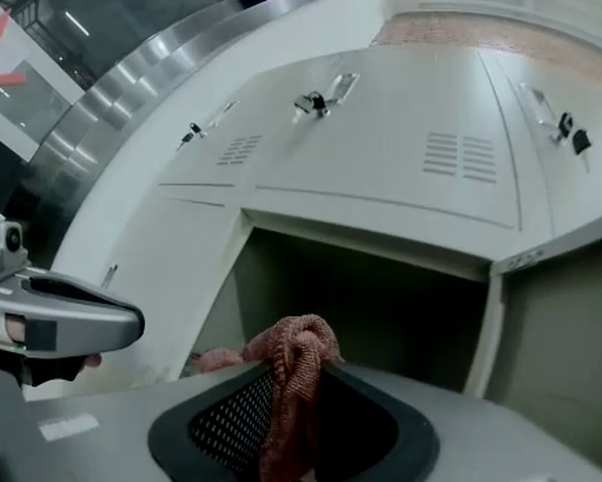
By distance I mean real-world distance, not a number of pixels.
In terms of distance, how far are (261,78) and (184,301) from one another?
57.6 cm

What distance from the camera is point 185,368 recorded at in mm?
189

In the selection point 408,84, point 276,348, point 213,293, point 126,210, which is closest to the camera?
point 276,348

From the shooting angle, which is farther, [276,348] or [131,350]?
[131,350]

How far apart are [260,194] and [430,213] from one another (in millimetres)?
172

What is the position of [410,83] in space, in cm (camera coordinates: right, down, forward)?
(15.4, -22.7, 24.2)

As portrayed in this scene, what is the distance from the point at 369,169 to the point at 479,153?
109mm

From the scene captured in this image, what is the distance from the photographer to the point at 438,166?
16.5cm

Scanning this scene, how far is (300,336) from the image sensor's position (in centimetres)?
10.1

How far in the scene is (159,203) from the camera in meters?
0.34

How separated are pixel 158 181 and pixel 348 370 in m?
0.49

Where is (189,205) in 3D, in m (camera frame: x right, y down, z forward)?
(-0.163, -0.055, 0.286)

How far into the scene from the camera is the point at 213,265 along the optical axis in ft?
0.70

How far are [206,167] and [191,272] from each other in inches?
7.58

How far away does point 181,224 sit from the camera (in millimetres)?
271

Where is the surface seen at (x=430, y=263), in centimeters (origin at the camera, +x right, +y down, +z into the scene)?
(10.0, 1.6, 14.6)

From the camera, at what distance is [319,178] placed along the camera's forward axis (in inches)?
8.26

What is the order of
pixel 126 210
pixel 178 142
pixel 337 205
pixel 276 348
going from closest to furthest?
pixel 276 348, pixel 337 205, pixel 126 210, pixel 178 142

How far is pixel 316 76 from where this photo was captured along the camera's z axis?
35.3cm

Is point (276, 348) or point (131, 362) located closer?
point (276, 348)

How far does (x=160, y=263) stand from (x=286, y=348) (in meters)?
0.24

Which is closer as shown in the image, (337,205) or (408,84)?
(337,205)

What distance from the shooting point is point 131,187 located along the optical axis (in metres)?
0.38
